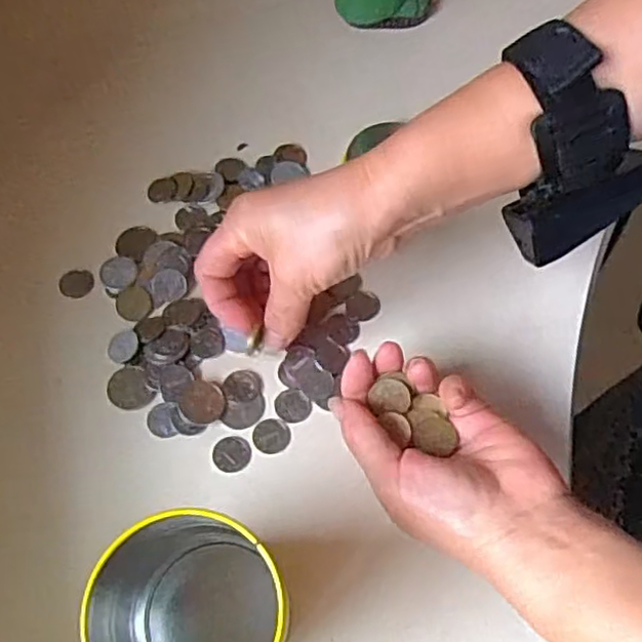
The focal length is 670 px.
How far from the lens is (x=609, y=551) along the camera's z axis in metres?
0.251

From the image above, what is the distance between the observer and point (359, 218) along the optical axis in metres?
0.287

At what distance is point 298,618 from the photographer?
31.2cm

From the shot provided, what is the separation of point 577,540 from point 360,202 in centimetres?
16.0

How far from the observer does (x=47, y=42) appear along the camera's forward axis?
464mm

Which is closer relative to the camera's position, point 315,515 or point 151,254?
point 315,515

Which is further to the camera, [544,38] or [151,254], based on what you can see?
[151,254]

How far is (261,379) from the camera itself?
36.1cm

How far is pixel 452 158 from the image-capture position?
27.8cm

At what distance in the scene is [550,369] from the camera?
0.371 meters

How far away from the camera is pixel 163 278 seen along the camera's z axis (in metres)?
0.374

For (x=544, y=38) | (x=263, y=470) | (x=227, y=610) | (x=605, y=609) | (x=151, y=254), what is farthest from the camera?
(x=151, y=254)

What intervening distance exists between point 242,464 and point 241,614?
0.236 ft

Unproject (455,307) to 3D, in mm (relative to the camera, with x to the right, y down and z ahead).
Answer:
(78, -8, 387)

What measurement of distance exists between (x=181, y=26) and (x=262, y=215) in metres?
0.244

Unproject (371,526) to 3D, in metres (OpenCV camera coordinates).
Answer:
(0.025, 0.102, 0.329)

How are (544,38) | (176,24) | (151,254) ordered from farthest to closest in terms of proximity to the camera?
1. (176,24)
2. (151,254)
3. (544,38)

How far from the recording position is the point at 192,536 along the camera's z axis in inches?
12.85

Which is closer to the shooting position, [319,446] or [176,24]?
[319,446]

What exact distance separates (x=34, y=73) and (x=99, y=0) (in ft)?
0.231

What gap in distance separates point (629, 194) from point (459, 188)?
86 millimetres

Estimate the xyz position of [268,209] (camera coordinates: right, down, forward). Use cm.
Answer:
(-2.4, -5.1, 30.8)

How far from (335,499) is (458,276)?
0.147 m
